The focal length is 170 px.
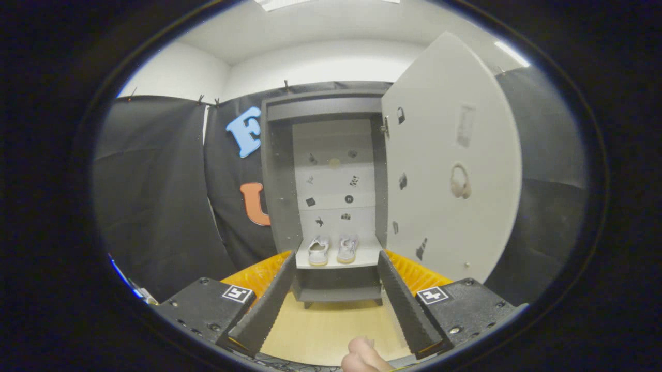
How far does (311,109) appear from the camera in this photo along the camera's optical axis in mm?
445

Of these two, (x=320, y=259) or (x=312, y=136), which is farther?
(x=312, y=136)

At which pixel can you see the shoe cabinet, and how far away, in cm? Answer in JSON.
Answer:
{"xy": [279, 170], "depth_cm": 54.6}

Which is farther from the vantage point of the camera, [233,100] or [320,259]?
[233,100]

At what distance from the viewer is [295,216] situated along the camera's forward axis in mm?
681

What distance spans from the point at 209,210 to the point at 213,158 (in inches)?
15.29

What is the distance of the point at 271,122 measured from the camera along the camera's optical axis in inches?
18.26

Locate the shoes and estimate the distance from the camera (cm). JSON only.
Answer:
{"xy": [346, 251], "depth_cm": 58.4}

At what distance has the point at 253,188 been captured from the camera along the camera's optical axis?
3.052 ft

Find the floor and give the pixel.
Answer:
(331, 325)

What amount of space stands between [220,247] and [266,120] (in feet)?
3.289

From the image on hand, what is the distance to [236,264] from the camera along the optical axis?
38.10 inches

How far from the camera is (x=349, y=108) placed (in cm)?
44.9

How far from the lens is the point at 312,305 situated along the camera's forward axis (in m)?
0.624

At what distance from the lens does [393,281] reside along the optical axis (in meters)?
0.103

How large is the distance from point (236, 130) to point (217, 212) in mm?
625

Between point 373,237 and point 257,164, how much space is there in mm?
790

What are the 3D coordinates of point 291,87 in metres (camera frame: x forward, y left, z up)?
(0.882, 0.289, 0.800)

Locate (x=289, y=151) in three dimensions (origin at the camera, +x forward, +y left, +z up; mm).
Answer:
(669, 191, 199)
